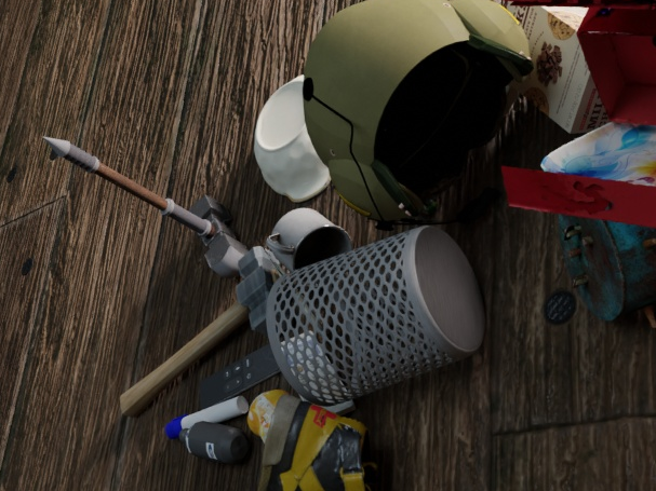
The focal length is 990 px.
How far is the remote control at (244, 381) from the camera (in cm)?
128.5
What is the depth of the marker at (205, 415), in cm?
128.8
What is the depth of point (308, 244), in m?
1.186
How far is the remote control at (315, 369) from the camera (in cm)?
117.1
